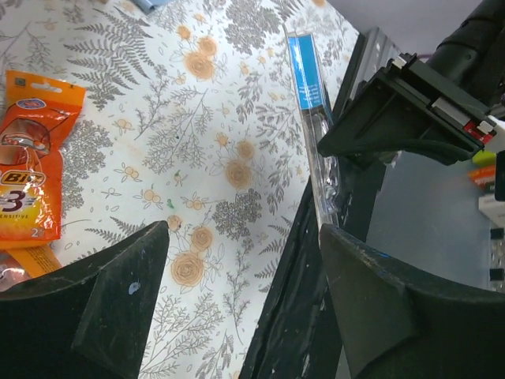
Question: sideways offset the held pack at pixel (x=310, y=94) vs gripper
Measure in centimeters. Number only. Count right as positive.
Answer: +5.6

Question: Along the gripper's forward direction, how far do the fingertips have left to the held pack at pixel (x=310, y=94)? Measure in centimeters. Number only.
Answer: 15.5

